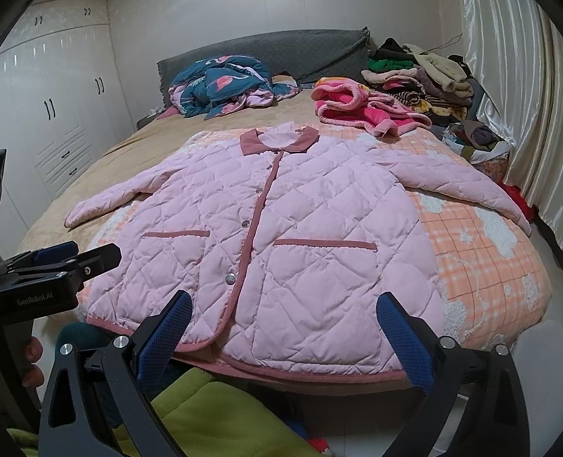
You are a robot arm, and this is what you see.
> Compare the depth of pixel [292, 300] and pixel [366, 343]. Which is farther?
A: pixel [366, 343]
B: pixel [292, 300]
B
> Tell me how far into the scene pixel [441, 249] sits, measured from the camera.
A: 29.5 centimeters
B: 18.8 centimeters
A
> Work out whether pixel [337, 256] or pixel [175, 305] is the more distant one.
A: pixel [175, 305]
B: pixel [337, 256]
B
